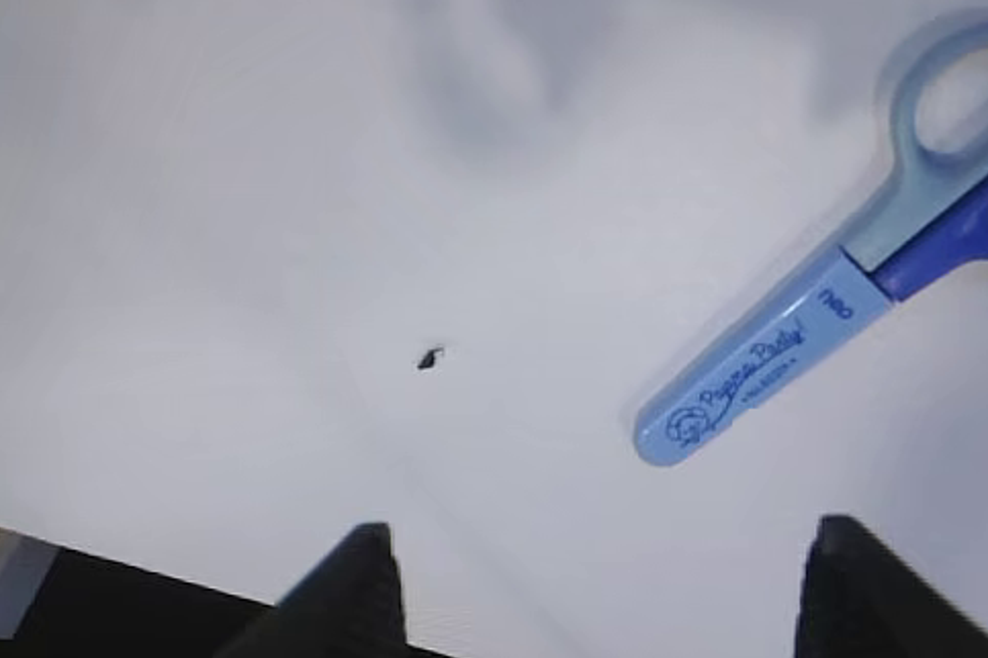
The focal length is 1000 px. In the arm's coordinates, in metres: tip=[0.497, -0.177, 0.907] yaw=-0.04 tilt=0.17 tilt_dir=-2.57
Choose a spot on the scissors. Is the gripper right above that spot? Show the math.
Scissors: pixel (931, 221)
Going straight down, the gripper lands at: (658, 201)
Offset right in the picture ≈ 0.056 m
Offset up in the picture ≈ 0.001 m
Picture right, in the arm's axes = (cos(yaw), sin(yaw)) = (cos(-0.04), sin(-0.04)) = (0.999, -0.040)
Picture up, in the arm's axes = (-sin(yaw), cos(yaw)) = (0.040, 0.999)
Move = offset right × picture right + offset up × picture up = 0.056 × (0.999, -0.040) + 0.001 × (0.040, 0.999) = (0.056, -0.001) m
Goal = tip + move = (0.497, -0.177) + (0.056, -0.001) = (0.553, -0.178) m
Length of the move = √(0.056² + (-0.001)²) = 0.056 m
Lined up (within 0.02 m)? 0.056 ≥ 0.02, so no
